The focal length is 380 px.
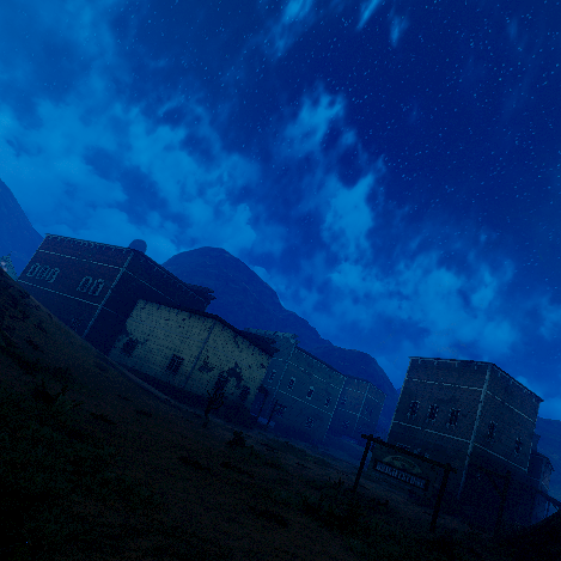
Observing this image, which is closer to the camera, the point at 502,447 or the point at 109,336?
the point at 502,447

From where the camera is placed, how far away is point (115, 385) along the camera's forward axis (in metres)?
18.0

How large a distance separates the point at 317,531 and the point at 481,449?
25.4 meters

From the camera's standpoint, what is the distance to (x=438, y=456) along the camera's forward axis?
90.0ft

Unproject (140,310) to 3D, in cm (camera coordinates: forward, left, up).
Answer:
(3752, 1310, -292)

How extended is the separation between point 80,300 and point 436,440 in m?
34.6

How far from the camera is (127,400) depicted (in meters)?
15.8

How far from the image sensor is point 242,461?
1166 cm

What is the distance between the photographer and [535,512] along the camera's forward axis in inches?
1194

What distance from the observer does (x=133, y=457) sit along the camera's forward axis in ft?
22.9

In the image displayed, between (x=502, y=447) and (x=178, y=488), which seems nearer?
(x=178, y=488)

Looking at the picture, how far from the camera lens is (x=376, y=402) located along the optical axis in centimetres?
7127

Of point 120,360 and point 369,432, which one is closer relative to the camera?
point 120,360

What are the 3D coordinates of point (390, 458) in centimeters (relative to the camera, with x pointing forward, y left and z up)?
(1327, -401, -651)

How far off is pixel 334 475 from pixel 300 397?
115ft

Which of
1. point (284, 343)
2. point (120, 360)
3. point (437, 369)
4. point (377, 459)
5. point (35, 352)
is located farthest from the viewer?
point (284, 343)

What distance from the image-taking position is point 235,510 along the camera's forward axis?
6.03 metres

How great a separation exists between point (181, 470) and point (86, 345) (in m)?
17.5

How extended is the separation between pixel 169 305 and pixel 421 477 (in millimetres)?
28038

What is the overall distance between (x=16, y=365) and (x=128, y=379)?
8.76m

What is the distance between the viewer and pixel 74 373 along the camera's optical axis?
16.4 m

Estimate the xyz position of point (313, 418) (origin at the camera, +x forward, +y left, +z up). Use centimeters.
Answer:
(5442, -492, -2008)

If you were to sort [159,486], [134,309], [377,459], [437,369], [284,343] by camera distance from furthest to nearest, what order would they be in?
[284,343] → [134,309] → [437,369] → [377,459] → [159,486]
